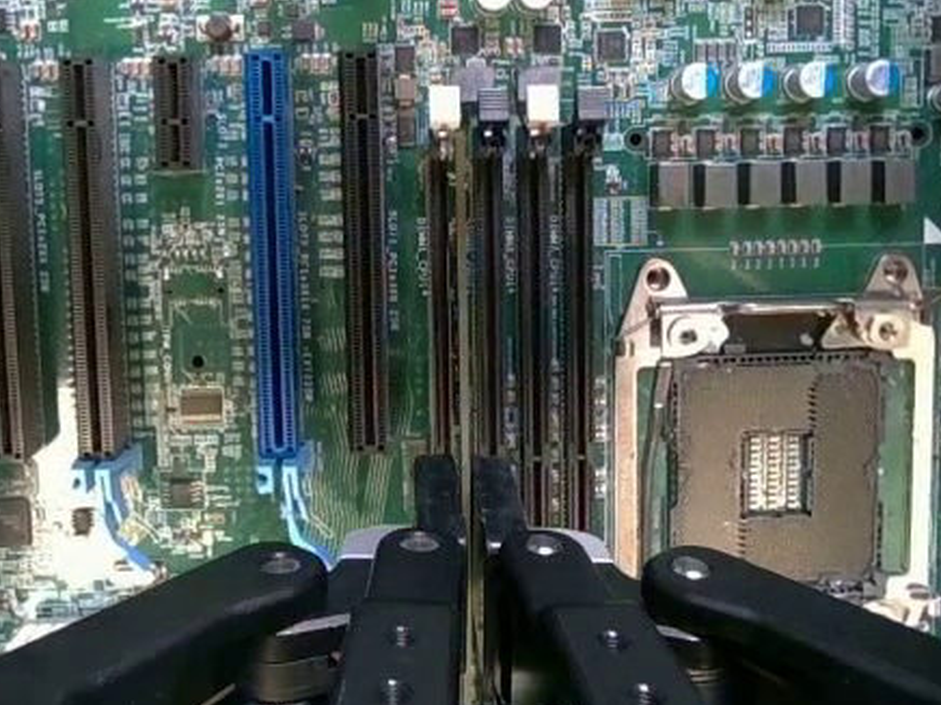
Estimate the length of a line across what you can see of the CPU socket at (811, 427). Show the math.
Physical size ≈ 7.7 cm
Edge pixels: (614, 427), (933, 427)
Apparent size = 933 − 614 = 319 px
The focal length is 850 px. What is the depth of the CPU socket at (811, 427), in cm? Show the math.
Depth = focal length × physical size ÷ apparent size = 850 × 7.7 ÷ 319 = 20.5 cm
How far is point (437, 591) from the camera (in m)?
0.097
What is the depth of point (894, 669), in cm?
8.0
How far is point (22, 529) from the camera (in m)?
0.201
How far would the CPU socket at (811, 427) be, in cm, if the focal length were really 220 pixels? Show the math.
Depth = focal length × physical size ÷ apparent size = 220 × 7.7 ÷ 319 = 5.3 cm
